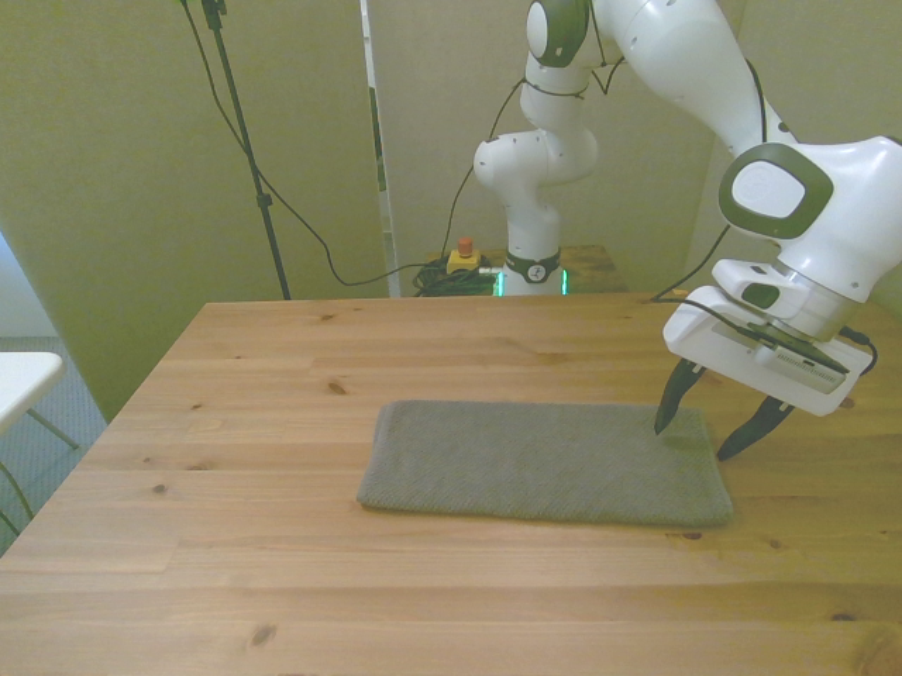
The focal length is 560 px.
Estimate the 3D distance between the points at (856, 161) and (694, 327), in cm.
19.9
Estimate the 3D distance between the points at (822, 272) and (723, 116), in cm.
26.8
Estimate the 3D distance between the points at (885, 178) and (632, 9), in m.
0.344
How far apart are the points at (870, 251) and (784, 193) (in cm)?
8.8
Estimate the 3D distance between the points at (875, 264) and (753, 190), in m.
0.124
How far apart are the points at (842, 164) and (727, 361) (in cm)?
20.7
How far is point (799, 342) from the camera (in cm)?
54.5
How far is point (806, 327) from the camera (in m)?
0.526
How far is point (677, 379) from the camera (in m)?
0.610
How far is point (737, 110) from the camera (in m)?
0.668
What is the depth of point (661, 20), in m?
0.628
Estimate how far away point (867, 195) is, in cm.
48.5
